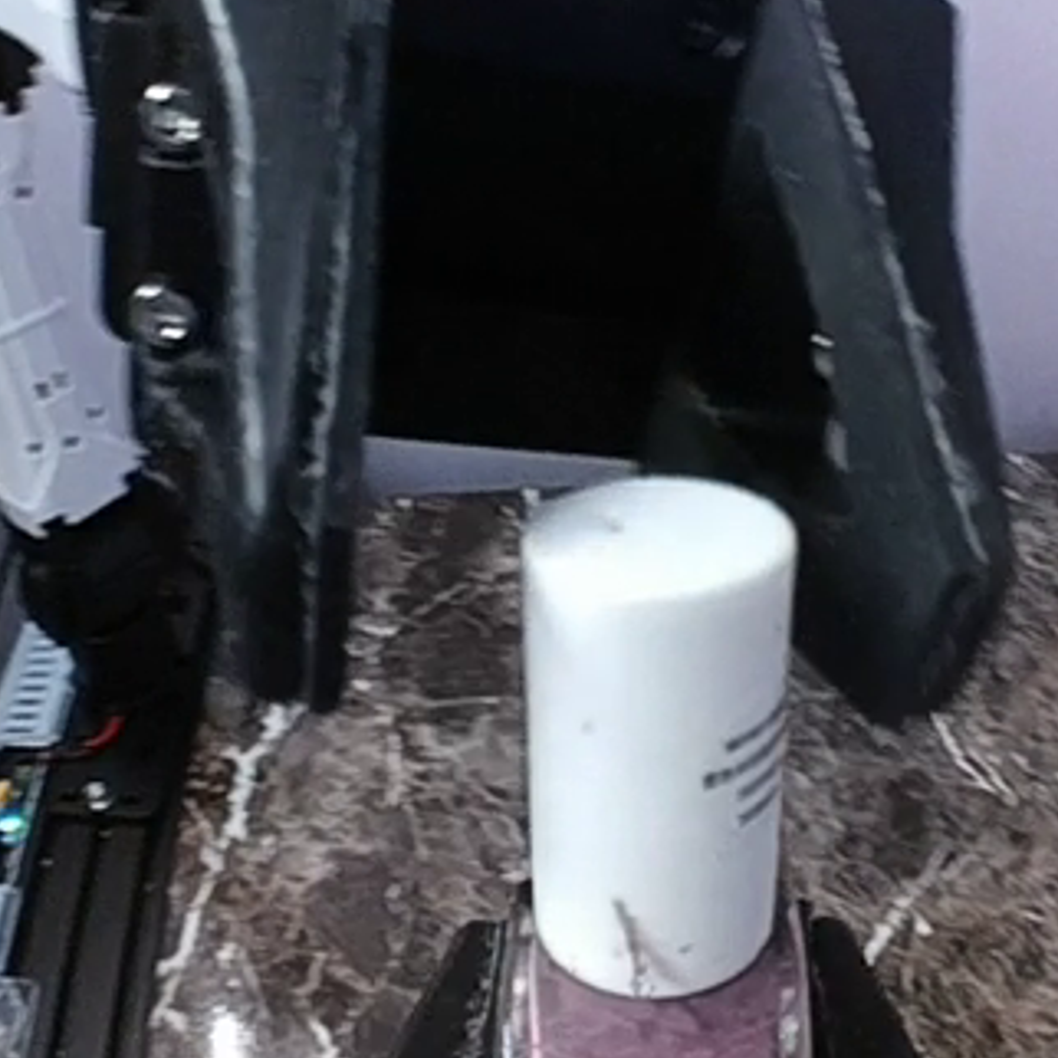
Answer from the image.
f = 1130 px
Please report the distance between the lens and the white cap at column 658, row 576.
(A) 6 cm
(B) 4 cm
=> A
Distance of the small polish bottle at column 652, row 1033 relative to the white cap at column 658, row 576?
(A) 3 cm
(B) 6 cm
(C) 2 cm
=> A
